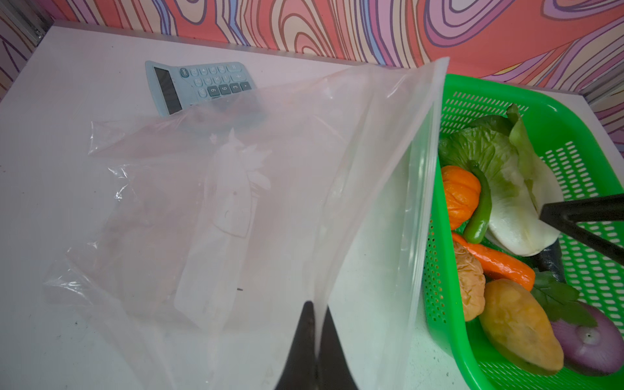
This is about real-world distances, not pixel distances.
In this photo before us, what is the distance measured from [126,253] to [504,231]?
0.477 meters

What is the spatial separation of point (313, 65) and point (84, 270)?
44.4 cm

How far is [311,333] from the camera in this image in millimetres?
74

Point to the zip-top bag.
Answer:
(270, 202)

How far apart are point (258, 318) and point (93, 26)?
1.846 ft

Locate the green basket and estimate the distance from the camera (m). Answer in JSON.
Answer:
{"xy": [540, 97], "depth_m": 0.333}

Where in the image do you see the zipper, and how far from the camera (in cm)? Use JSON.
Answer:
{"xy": [429, 202], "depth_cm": 24.6}

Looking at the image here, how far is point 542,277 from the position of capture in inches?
11.15

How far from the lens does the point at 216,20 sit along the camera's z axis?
40.4 centimetres

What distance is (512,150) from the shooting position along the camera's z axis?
0.277 m

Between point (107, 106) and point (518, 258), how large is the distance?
2.096 feet

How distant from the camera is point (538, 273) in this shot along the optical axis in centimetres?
28.8

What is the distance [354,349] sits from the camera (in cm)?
25.5

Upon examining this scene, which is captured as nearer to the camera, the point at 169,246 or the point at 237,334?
the point at 237,334

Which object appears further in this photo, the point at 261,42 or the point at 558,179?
the point at 261,42

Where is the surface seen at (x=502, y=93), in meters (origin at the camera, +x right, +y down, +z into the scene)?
(0.283, -0.137, 0.327)

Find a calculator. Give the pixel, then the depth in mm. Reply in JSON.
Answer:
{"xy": [199, 84], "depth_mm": 335}

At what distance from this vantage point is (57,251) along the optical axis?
0.248m

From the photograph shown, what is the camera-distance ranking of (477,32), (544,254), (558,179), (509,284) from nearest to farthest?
(509,284) < (544,254) < (558,179) < (477,32)

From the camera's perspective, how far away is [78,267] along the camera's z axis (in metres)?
0.245

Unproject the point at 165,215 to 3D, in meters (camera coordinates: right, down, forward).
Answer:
(-0.191, 0.029, 0.280)
